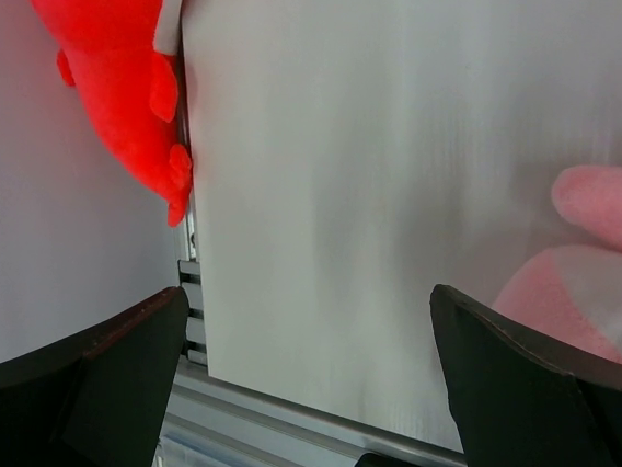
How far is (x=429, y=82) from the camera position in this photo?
209 mm

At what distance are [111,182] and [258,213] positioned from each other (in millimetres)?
135

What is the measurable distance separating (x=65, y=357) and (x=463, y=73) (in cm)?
19.5

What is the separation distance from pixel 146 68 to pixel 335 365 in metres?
0.223

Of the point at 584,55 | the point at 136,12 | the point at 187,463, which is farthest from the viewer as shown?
the point at 187,463

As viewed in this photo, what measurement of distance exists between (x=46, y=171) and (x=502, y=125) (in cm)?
28.7

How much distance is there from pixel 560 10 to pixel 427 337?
0.162 metres

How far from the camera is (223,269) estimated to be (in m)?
0.301

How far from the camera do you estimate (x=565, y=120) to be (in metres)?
0.183

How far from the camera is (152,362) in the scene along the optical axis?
0.381ft

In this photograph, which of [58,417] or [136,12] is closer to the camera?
[58,417]

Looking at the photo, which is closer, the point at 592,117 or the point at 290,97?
the point at 592,117

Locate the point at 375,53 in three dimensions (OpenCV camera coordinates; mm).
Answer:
(33, -92, 221)

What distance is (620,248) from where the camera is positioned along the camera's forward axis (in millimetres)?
148

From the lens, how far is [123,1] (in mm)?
239

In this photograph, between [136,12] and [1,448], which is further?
[136,12]

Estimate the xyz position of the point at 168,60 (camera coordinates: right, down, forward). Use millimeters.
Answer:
(-93, -112, 277)

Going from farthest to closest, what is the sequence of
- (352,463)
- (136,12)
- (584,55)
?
(352,463)
(136,12)
(584,55)

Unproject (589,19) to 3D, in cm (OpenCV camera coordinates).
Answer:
(11.2, -8.6, 17.3)

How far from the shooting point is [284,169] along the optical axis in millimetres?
261

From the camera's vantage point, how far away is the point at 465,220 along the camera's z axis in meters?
0.211

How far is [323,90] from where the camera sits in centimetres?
24.0

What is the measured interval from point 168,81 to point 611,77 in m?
0.236
